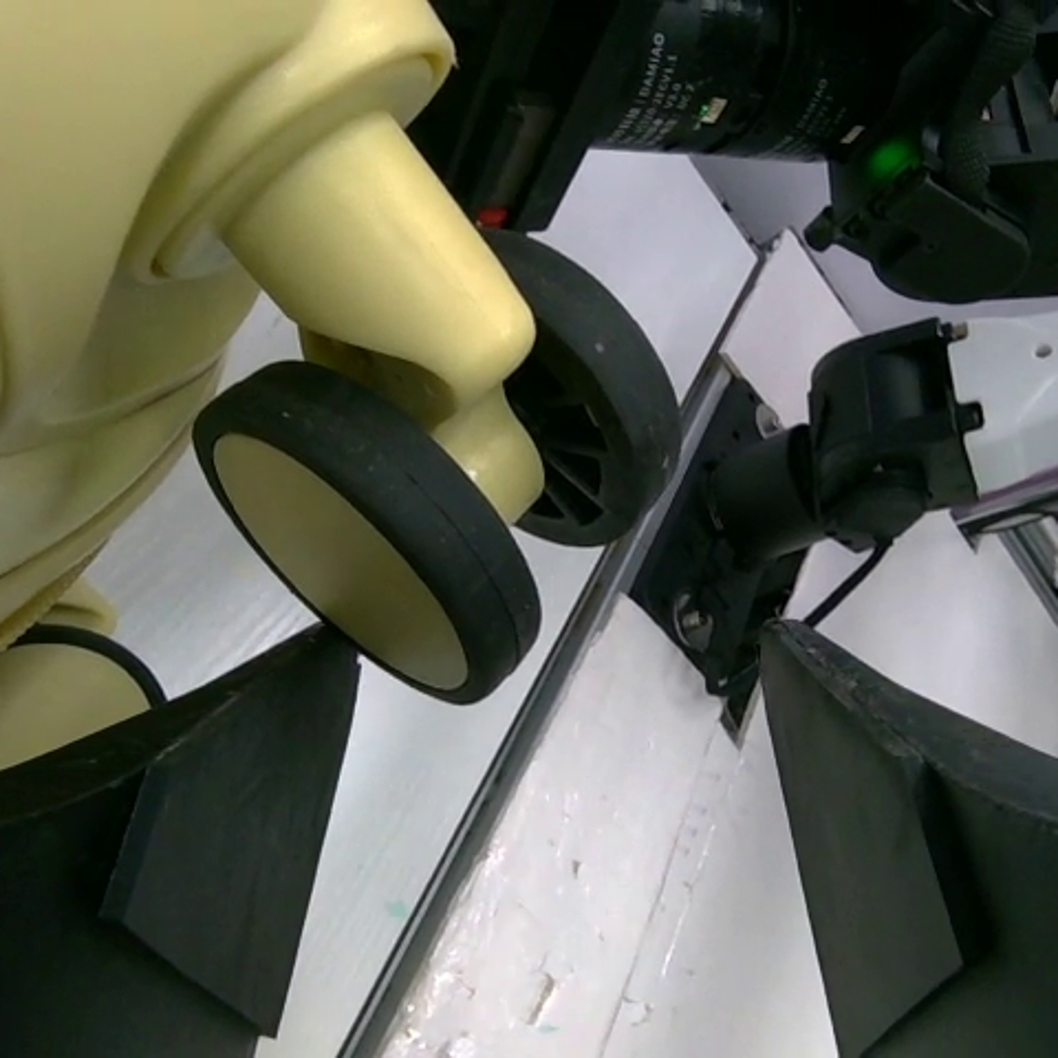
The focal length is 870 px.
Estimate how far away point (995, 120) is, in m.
0.242
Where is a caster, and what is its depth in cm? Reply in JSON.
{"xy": [373, 527], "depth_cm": 9.8}
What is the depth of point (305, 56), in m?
0.081
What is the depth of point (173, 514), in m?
0.275
